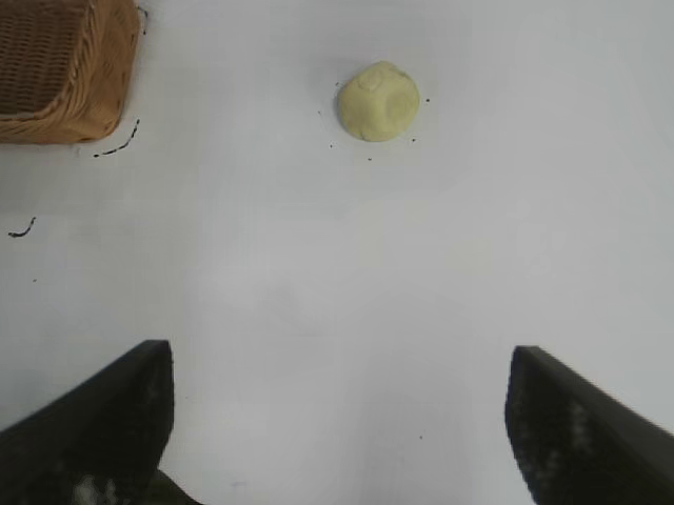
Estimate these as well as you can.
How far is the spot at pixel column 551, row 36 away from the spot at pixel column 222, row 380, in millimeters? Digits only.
372
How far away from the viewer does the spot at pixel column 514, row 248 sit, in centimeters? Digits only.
39.2
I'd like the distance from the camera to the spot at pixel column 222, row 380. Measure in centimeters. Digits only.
38.3
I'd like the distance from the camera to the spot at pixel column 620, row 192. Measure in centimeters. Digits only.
39.7
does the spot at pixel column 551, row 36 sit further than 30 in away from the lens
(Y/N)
N
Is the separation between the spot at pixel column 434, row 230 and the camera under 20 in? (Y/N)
Y
